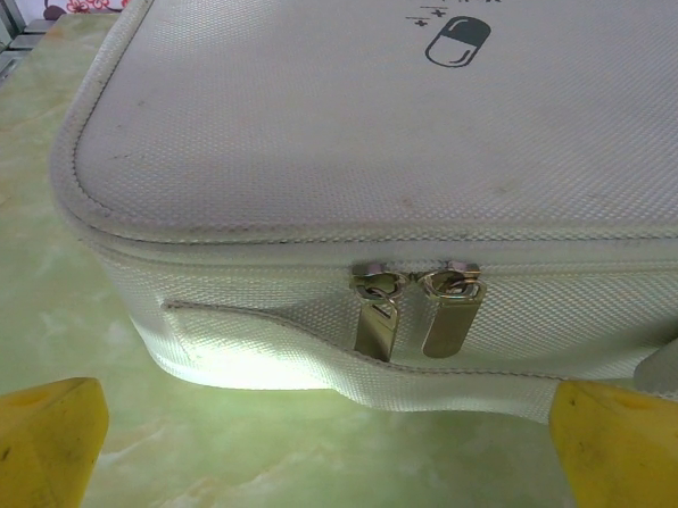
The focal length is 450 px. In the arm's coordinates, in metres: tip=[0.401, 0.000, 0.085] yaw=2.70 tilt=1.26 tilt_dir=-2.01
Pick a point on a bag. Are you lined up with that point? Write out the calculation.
Bag: at (412, 133)
Going straight down, the gripper lands at: (323, 472)
Gap right in the image ≈ 0.023 m
Gap up in the image ≈ 0.062 m
Image right, in the arm's axes = (cos(yaw), sin(yaw)) = (cos(2.70), sin(2.70)) = (-0.904, 0.427)
Image up, in the arm's axes = (-sin(yaw), cos(yaw)) = (-0.427, -0.904)
Move = gap right · image right + gap up · image up = 0.023 · (-0.904, 0.427) + 0.062 · (-0.427, -0.904) = (-0.047, -0.046) m
New position = tip + move = (0.401, 0.000) + (-0.047, -0.046) = (0.354, -0.046) m
Length of the move = √((-0.047)² + (-0.046)²) = 0.066 m
Lined up (within 0.02 m)? 0.066 ≥ 0.02, so no
